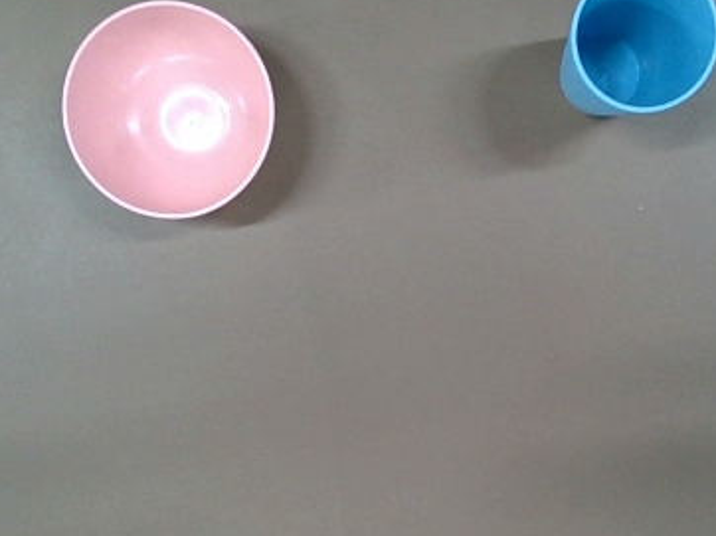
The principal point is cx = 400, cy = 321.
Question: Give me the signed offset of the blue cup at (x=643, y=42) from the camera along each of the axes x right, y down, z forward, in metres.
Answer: 0.159, -0.183, 0.499

